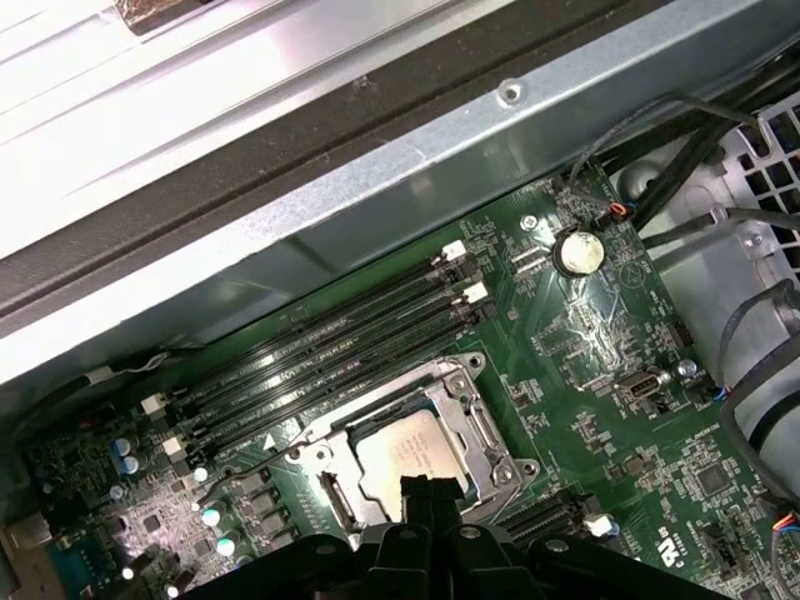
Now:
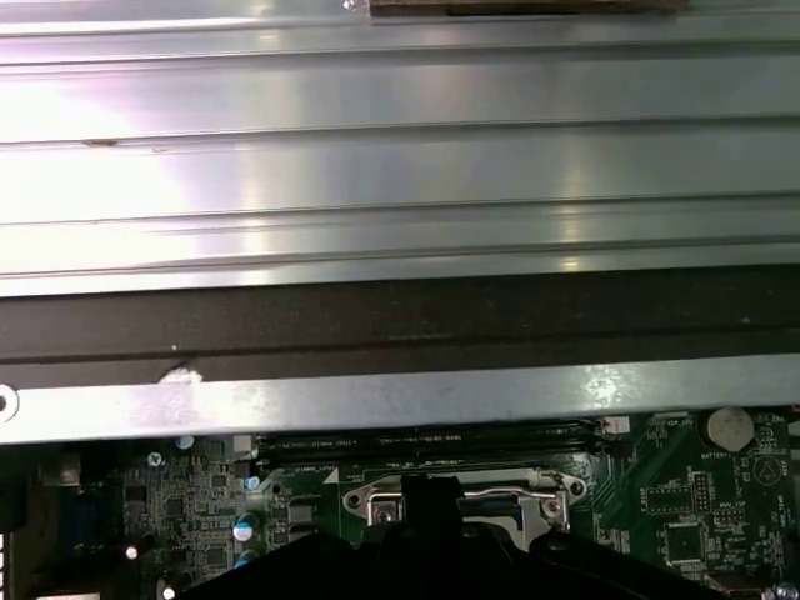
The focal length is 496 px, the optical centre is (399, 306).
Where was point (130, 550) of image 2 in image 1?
[126, 571]
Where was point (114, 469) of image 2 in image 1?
[88, 514]
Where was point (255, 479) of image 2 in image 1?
[201, 470]
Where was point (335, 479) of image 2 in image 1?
[272, 442]
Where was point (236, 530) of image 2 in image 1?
[206, 517]
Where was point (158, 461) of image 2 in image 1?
[120, 493]
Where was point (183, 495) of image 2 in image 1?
[154, 511]
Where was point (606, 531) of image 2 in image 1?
[516, 386]
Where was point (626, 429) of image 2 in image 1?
[484, 293]
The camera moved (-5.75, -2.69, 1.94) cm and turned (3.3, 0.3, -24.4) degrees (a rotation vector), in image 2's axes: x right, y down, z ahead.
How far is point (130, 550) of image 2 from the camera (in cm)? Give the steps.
In image 1: (126, 571)
Lens distortion: small
Without the rotation = (126, 571) rotated by (-3.3, -0.3, 24.4) degrees = (22, 466)
Disparity in x = 22 - 130 = -108 px
Pixels from centre = 22 - 399 = -377 px
Depth = (focal length * move right - pixels from centre * move ahead) / disparity = (496 * (-5.75) - (-377) * 1.94) / (-108) = (-2852 - (-731.38)) / (-108) = -2120.62 / (-108) = 19.6 cm
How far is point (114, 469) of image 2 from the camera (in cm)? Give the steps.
In image 1: (88, 514)
Lens distortion: small
Without the rotation = (88, 514) rotated by (-3.3, -0.3, 24.4) degrees = (13, 396)
Disparity in x = 13 - 114 = -101 px
Pixels from centre = 13 - 399 = -386 px
Depth = (focal length * move right - pixels from centre * move ahead) / disparity = (496 * (-5.75) - (-386) * 1.94) / (-101) = (-2852 - (-748.84)) / (-101) = -2103.16 / (-101) = 20.8 cm
